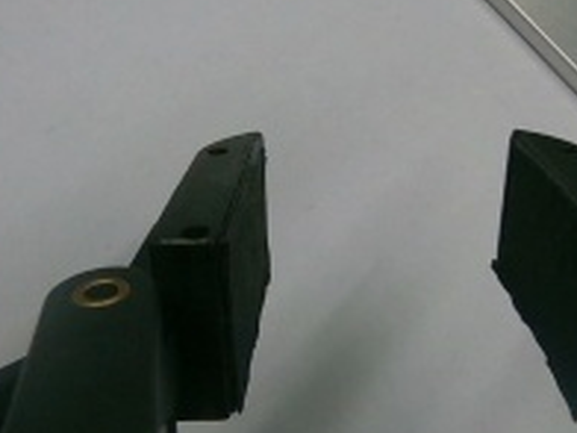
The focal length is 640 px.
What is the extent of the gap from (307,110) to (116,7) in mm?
60

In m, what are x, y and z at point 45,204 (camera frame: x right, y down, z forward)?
(-0.053, -0.003, 0.145)

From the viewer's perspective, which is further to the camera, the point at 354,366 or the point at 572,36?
the point at 572,36

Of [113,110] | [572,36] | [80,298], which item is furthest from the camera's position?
[572,36]

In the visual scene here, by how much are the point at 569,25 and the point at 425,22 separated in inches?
1.84

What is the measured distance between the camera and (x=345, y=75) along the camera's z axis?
6.84 inches

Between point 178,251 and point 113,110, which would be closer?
point 178,251

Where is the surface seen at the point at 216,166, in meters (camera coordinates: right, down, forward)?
(-0.011, -0.008, 0.099)

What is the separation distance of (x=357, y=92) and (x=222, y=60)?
3.7 centimetres

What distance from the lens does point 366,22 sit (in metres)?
0.185

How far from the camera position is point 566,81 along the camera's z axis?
182 millimetres

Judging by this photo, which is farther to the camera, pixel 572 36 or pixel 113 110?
pixel 572 36

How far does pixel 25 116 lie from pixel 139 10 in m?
0.045

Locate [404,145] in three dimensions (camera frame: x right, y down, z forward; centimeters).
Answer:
(3.0, -1.8, 16.3)

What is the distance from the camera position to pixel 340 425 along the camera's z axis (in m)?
0.126

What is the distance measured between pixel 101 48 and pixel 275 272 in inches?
3.02

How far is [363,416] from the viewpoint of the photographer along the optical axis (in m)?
0.127

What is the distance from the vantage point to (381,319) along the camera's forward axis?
0.454ft

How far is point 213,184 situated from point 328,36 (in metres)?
0.101

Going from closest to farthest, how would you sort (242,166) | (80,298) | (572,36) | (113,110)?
1. (80,298)
2. (242,166)
3. (113,110)
4. (572,36)

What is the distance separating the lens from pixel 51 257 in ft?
0.454

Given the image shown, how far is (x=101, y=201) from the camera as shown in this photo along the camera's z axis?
14.6 centimetres

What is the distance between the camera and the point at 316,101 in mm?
168
